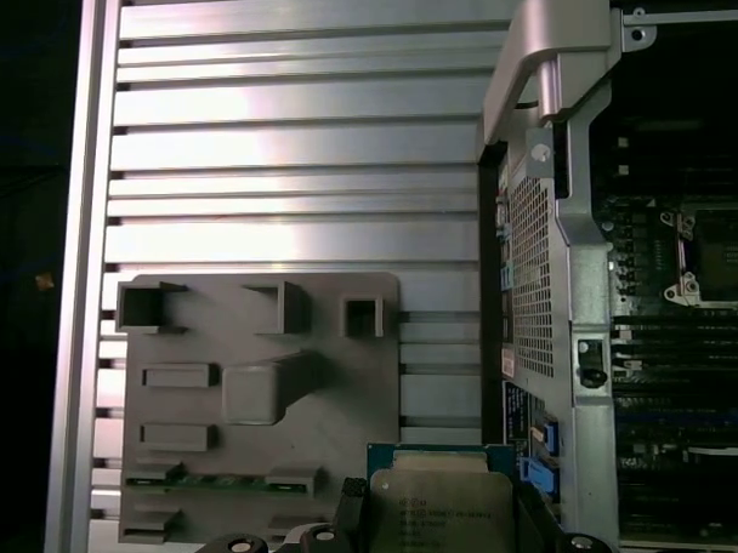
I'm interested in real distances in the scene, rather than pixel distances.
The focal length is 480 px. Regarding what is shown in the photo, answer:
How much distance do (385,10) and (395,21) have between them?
0.01m

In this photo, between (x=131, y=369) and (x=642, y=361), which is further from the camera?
(x=131, y=369)

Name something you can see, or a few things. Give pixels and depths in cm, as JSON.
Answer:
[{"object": "grey tray", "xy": [259, 392], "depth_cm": 23.2}, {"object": "raised side wall", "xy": [562, 222], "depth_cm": 21.5}, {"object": "cpu", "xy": [443, 503], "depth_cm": 12.2}, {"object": "case", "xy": [719, 252], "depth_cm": 33.5}]

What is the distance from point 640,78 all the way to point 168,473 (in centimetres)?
40.4

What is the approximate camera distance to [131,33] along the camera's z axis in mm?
421

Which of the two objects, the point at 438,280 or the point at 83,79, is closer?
the point at 438,280

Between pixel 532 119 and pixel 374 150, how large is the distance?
0.13 m

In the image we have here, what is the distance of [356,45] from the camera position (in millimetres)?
400

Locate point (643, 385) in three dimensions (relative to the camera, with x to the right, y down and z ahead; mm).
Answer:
(192, 76, 332)

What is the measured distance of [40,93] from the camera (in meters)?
1.33

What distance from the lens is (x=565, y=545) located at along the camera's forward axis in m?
0.10

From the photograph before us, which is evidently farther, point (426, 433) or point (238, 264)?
point (238, 264)

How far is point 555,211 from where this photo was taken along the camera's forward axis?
22.0 centimetres

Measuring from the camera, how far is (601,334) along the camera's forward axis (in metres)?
0.20

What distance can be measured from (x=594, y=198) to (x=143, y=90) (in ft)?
1.25

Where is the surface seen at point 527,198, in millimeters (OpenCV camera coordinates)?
(90, -45, 273)

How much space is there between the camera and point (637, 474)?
0.33 meters

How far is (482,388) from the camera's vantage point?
13.67 inches
